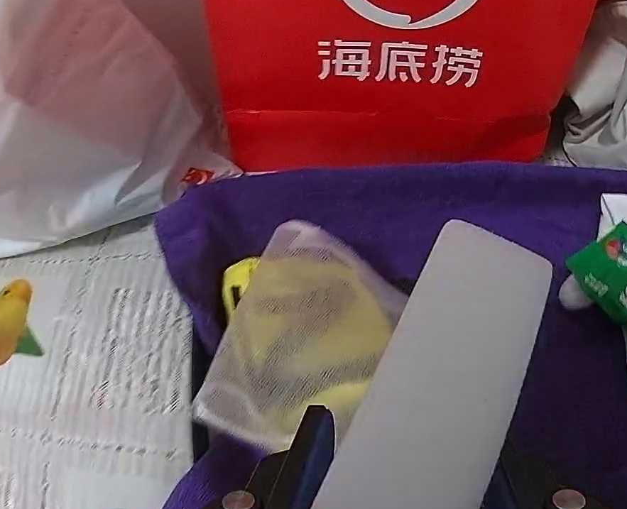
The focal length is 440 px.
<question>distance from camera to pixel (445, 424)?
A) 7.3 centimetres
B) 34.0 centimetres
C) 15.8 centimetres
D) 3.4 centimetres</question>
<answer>A)</answer>
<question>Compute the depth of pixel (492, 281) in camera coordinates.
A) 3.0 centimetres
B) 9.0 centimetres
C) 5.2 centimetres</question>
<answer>B)</answer>
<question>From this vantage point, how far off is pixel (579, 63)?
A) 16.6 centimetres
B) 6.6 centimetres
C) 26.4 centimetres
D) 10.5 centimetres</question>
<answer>C)</answer>
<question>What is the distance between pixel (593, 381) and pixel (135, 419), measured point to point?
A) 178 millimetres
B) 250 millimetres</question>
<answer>B)</answer>
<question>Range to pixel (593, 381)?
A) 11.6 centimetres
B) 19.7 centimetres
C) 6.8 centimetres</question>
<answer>B)</answer>
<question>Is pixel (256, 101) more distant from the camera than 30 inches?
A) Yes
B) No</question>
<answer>B)</answer>
